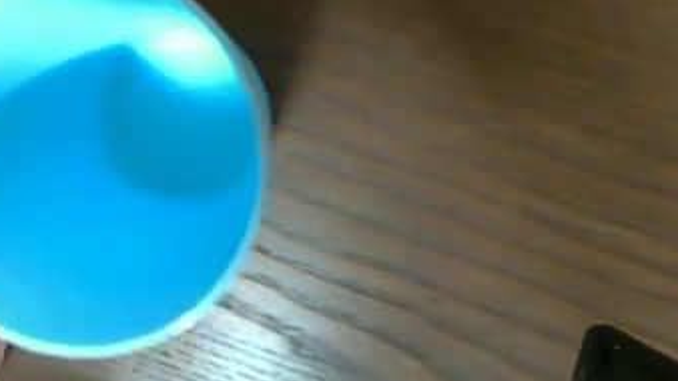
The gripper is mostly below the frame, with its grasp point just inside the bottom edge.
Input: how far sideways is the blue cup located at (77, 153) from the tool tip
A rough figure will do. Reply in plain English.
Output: For the fingers to line up with the blue cup located at (77, 153), the hand should shift 2in to the left.
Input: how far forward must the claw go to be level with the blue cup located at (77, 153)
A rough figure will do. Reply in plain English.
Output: The blue cup located at (77, 153) lies ahead of the gripper tips, along the gripper axis, by 4in.
